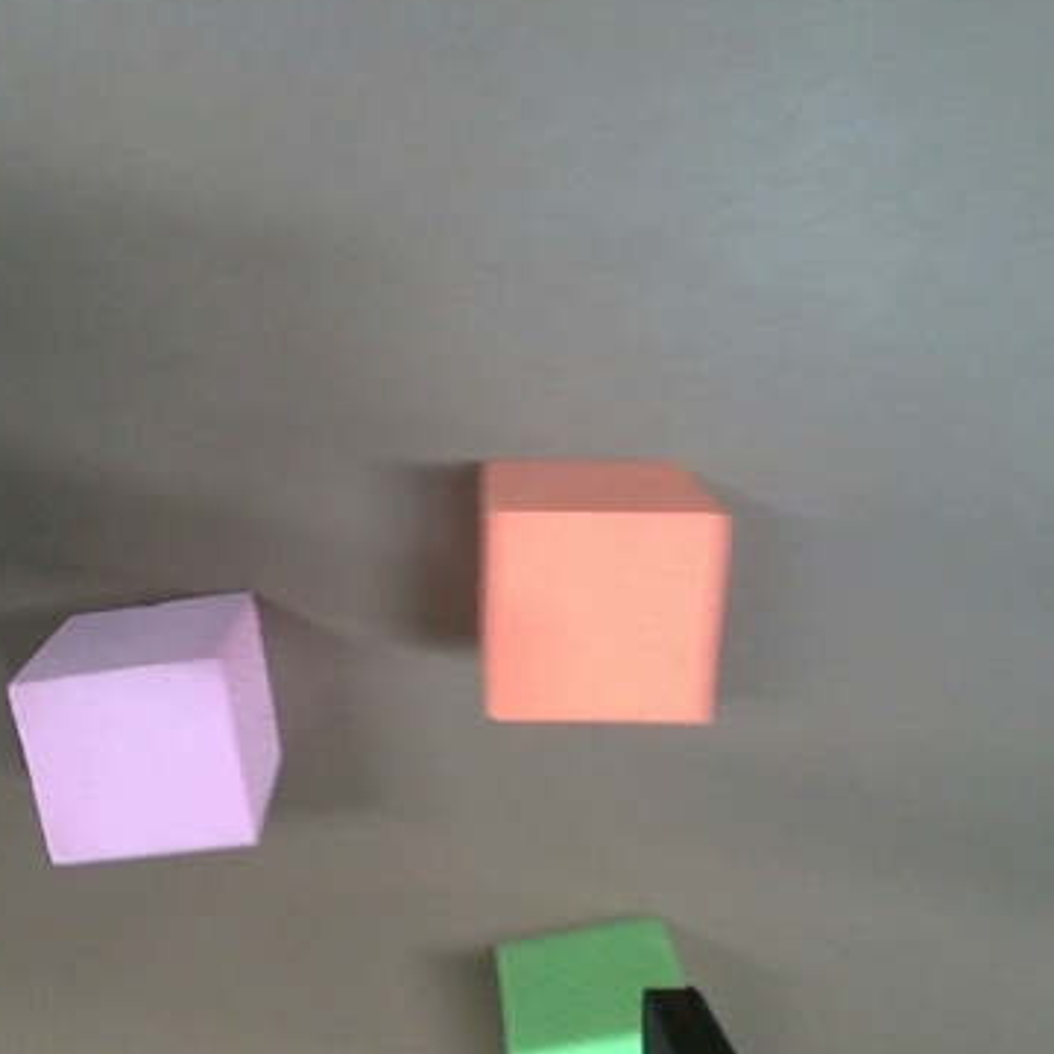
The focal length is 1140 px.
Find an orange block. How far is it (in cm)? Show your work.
Position in the image: (604, 551)
Edges: (481, 592), (724, 592)
Apparent size = 724 - 481 = 243 px
True size ≈ 6.4 cm
Depth = focal length · true size / apparent size = 1140 · 6.4 / 243 = 30.0 cm
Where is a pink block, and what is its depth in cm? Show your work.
Position in the image: (141, 707)
Edges: (23, 750), (272, 714)
Apparent size = √((272 - 23)² + (750 - 714)²) = 252 px
True size ≈ 7.6 cm
Depth = focal length · true size / apparent size = 1140 · 7.6 / 252 = 34.4 cm
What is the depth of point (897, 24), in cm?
30.9
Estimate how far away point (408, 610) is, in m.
0.37
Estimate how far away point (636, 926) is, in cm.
39.4
